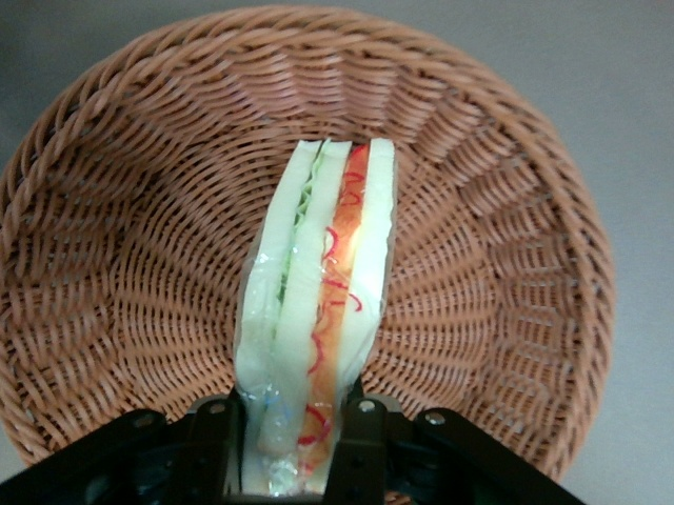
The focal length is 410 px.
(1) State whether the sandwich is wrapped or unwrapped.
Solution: wrapped in clear plastic
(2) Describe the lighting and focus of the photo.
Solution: The lighting is soft and a little dim, and the image is slightly soft but clear enough to make things out.
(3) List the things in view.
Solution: wicker basket, wrapped sandwich, black gripper, grey surface
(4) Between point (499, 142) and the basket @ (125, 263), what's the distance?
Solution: 199 mm
